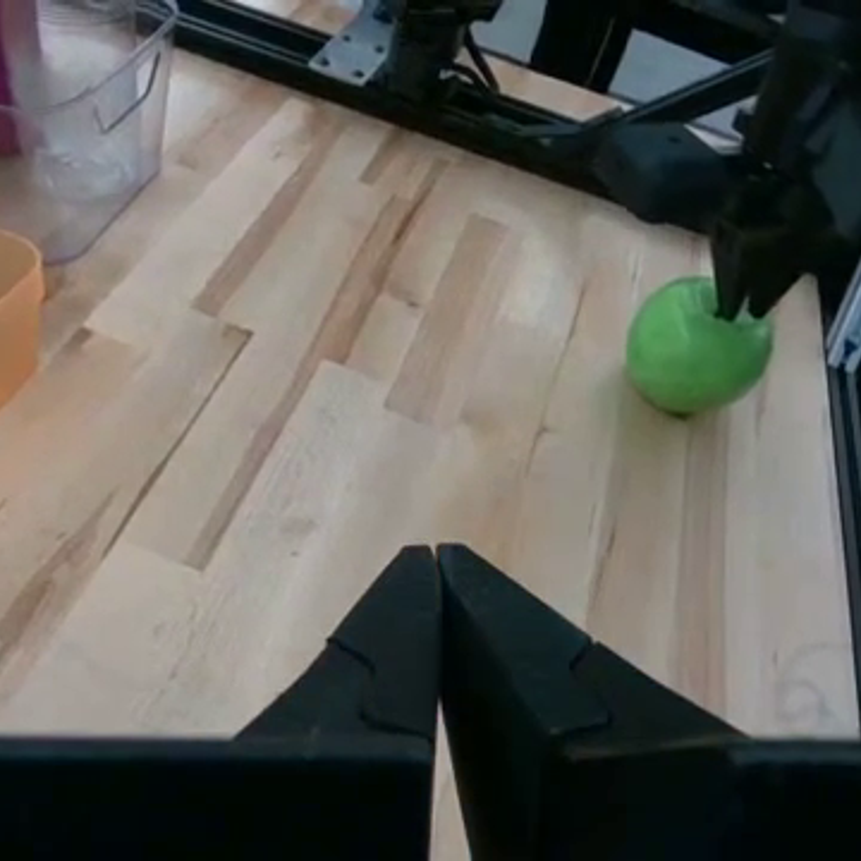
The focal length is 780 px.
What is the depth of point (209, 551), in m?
0.36
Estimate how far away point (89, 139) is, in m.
0.44
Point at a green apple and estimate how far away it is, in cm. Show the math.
Pixel: (694, 357)
Edge pixels: (638, 312), (748, 388)
Size in pixels = sqrt((748 - 638)^2 + (388 - 312)^2) = 134 px
True size ≈ 7.6 cm
Depth = focal length * true size / size in pixels = 780 * 7.6 / 134 = 44.2 cm
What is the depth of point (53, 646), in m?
0.32
